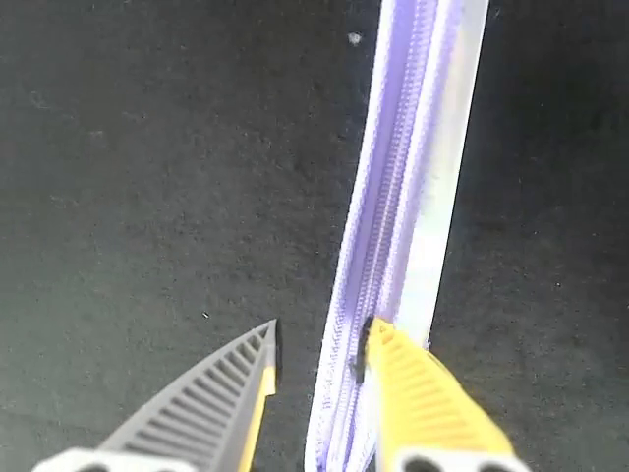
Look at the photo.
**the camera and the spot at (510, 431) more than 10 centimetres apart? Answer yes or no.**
yes

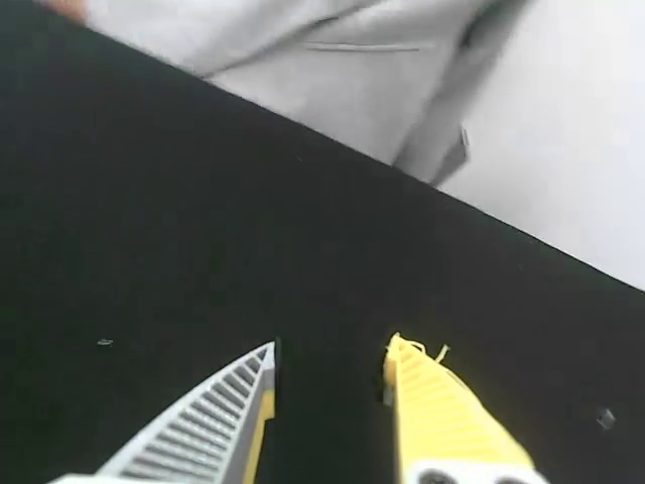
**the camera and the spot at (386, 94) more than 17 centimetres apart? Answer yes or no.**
yes

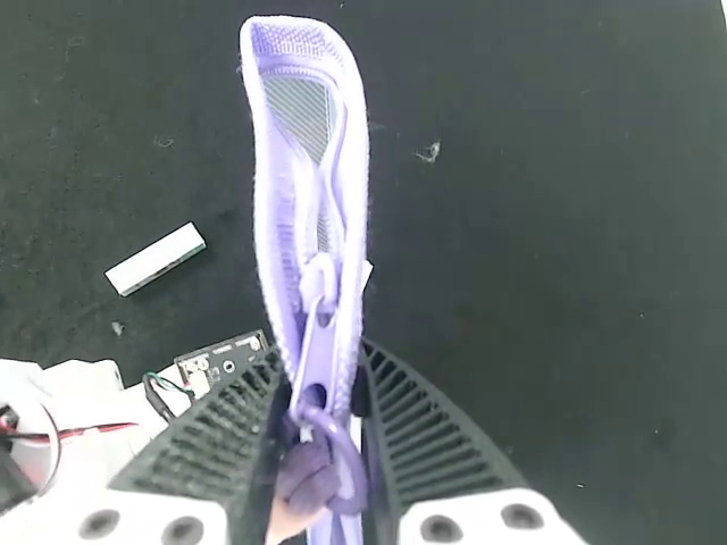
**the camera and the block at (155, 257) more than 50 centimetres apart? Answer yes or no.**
no

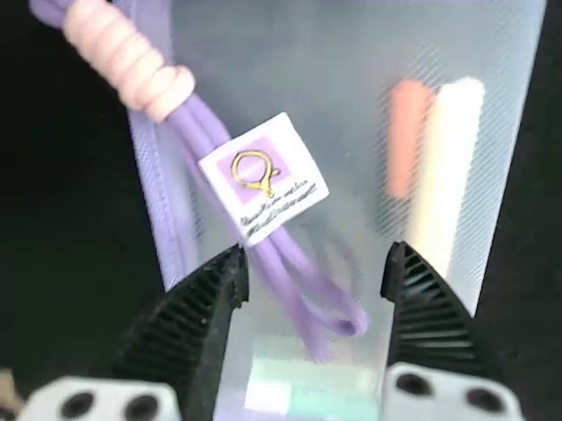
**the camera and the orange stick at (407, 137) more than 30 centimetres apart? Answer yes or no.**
no

